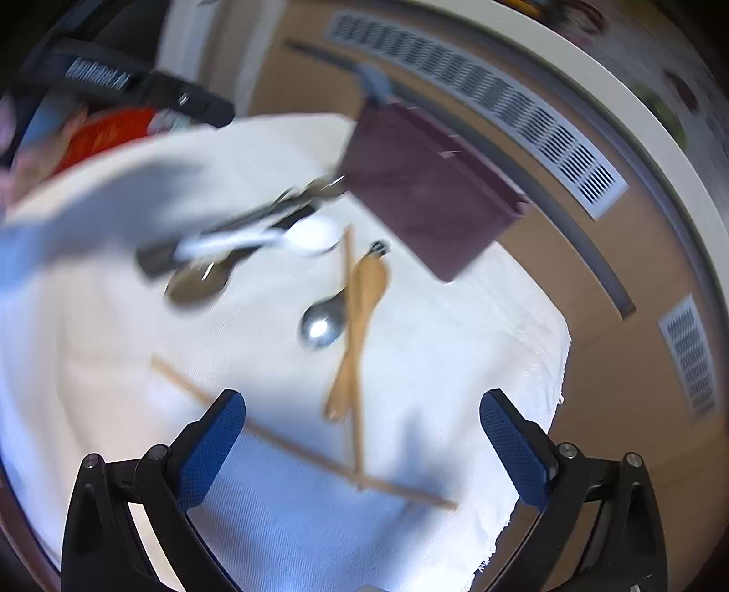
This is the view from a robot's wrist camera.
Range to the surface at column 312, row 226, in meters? 0.241 m
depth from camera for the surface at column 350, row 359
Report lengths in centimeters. 17.9 cm
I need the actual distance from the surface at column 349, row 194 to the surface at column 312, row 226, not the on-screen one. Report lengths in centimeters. 7.7 cm
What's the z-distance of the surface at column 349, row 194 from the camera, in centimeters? 28.9 cm
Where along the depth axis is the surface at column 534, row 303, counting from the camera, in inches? 12.9 in
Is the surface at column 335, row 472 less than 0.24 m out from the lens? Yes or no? Yes
